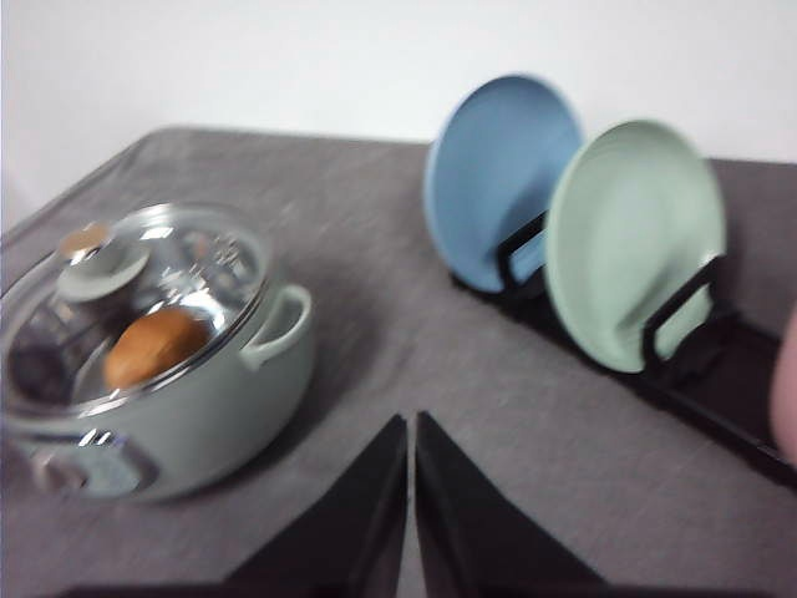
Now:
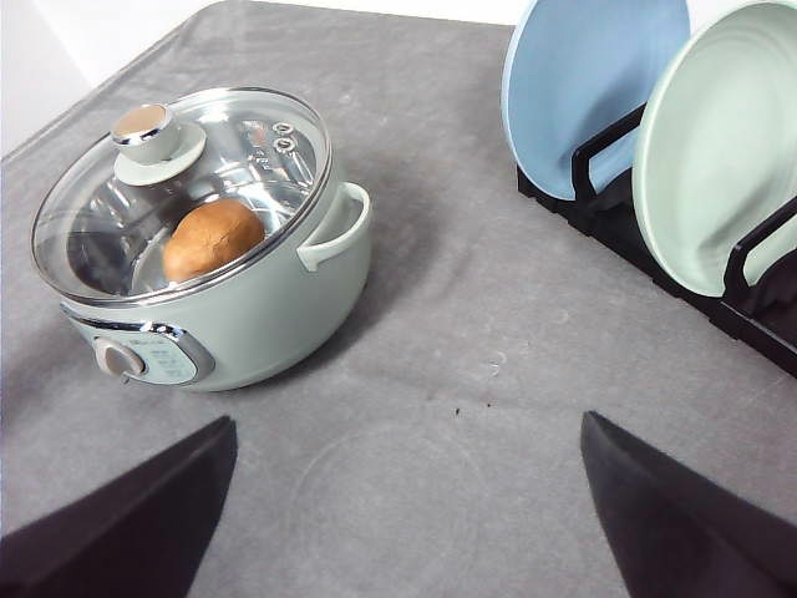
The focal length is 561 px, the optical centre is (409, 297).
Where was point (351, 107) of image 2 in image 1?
[292, 218]
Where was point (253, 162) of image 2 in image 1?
[196, 272]
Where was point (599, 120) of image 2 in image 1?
[517, 220]
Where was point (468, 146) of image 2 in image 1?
[403, 248]
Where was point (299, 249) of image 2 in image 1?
[242, 351]
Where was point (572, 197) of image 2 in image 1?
[499, 289]
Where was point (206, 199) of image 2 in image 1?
[148, 310]
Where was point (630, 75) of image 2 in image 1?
[537, 181]
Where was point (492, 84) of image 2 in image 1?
[422, 192]
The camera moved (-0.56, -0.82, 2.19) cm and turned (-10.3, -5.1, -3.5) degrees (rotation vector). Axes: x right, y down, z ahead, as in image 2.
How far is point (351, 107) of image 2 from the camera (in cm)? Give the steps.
Match in image 1: (292, 218)
Lens distortion: small
Without the rotation = (292, 218) rotated by (10.3, 5.1, 3.5) degrees = (348, 107)
Shift in x = 348 - 351 = -3 px, too small to triangulate
Estimated depth ≈ 71.3 cm
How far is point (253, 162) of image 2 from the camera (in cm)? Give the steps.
Match in image 1: (196, 272)
Lens distortion: small
Without the rotation = (196, 272) rotated by (10.3, 5.1, 3.5) degrees = (252, 160)
Shift in y = 160 - 162 = -2 px, too small to triangulate
Estimated depth ≈ 52.1 cm
